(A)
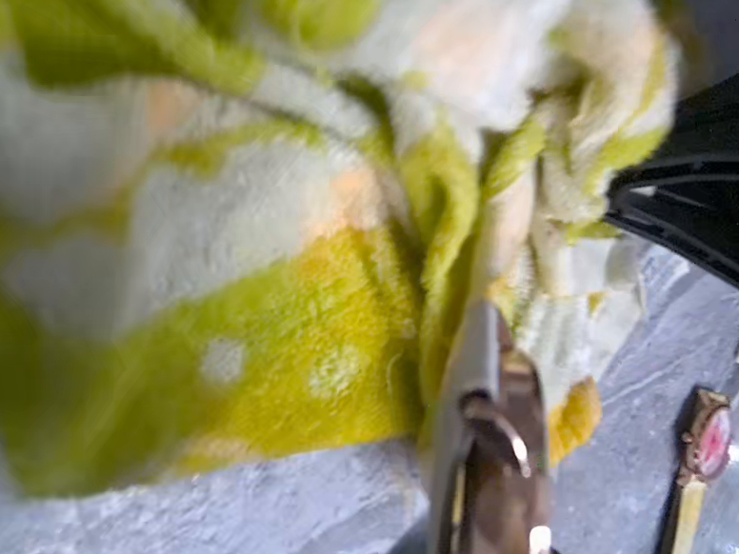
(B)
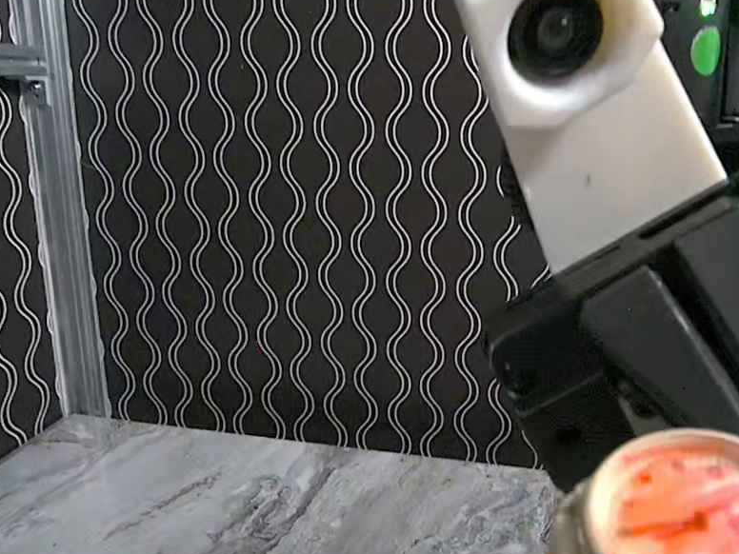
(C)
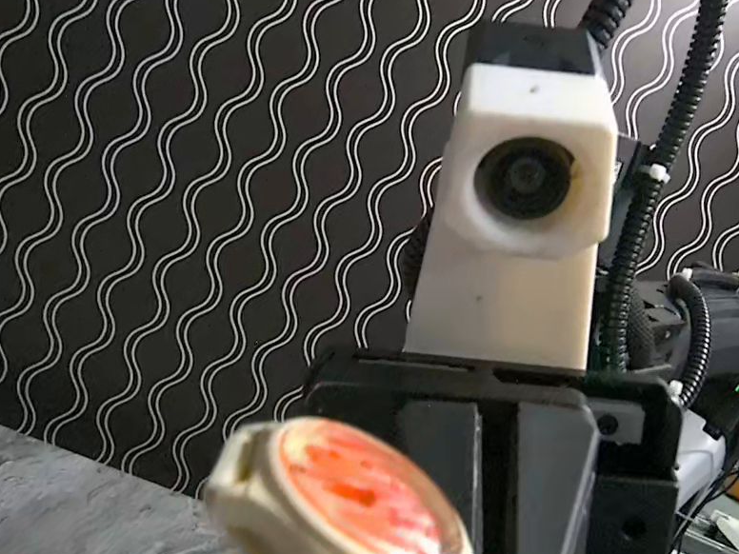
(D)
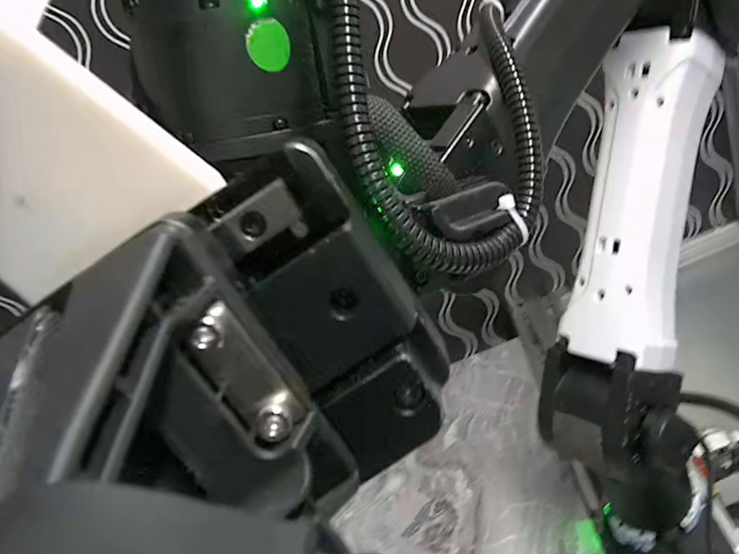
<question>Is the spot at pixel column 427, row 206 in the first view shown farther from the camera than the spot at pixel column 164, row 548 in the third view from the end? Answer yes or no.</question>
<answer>no</answer>
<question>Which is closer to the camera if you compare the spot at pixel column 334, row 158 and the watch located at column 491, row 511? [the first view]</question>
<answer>the watch located at column 491, row 511</answer>
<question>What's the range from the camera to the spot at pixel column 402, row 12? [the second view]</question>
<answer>669 millimeters</answer>
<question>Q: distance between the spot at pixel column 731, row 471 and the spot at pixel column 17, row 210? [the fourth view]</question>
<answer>483 millimeters</answer>
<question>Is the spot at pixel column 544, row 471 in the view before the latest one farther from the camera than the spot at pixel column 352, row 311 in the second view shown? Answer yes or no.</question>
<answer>no</answer>
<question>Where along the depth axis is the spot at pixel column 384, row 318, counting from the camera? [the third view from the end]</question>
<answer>771 millimeters</answer>
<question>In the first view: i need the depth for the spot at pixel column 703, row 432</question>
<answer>234 millimeters</answer>
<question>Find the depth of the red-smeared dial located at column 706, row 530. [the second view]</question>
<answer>79 millimeters</answer>
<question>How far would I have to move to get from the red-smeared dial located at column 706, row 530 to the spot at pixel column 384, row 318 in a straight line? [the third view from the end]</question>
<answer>692 millimeters</answer>
